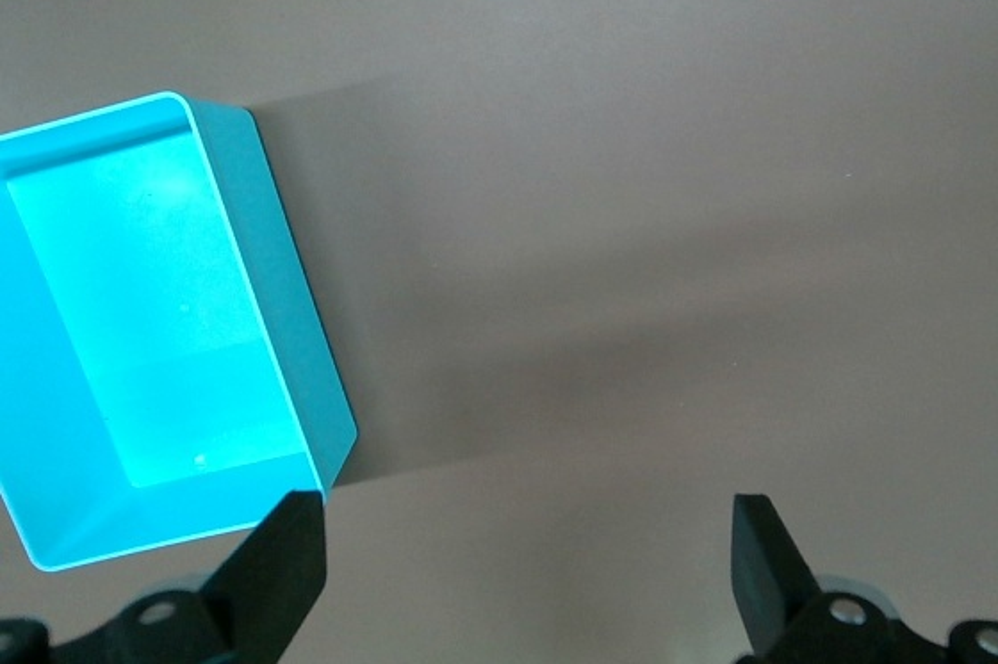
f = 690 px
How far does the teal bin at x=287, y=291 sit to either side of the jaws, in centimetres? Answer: Estimate: 21.5 cm to the left.
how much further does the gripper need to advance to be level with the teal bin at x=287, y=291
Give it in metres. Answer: Close to 0.373 m.
